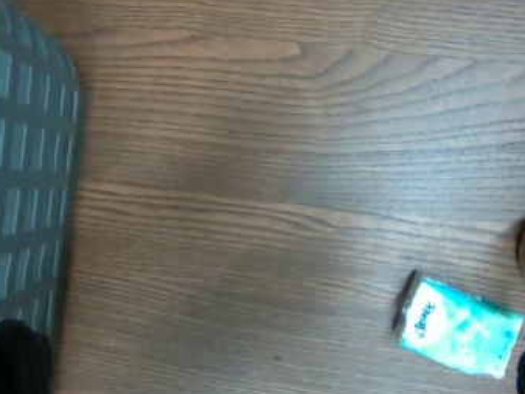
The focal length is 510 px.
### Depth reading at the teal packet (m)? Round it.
about 0.34 m

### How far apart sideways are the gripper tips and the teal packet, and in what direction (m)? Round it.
right: 0.12 m

